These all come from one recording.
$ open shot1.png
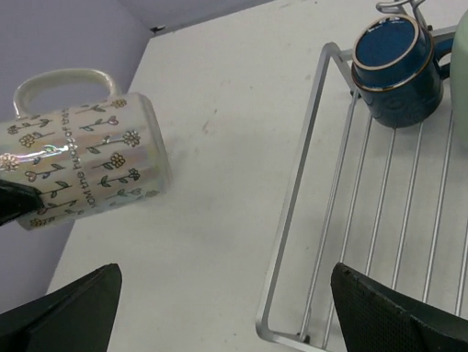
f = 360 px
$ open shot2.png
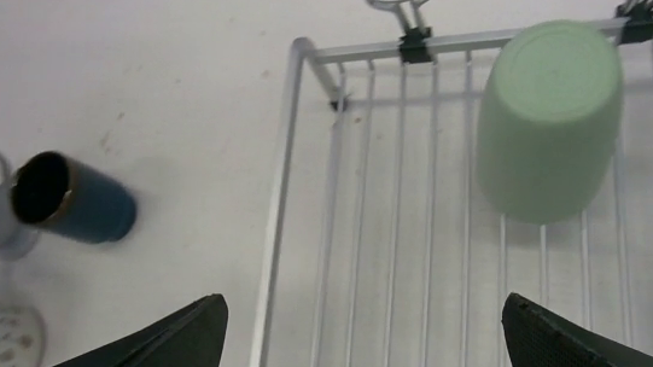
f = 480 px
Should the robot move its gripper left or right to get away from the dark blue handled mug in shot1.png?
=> left
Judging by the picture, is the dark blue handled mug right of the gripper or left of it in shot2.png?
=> left
